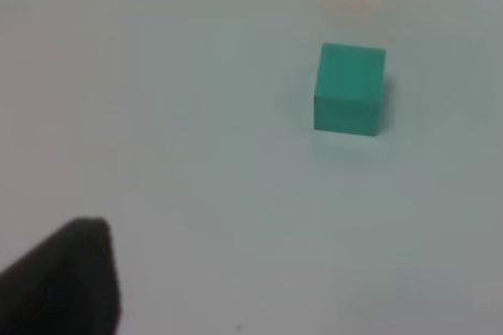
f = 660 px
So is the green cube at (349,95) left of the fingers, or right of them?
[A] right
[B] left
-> A
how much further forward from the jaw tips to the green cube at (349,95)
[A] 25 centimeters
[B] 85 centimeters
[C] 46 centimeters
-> A
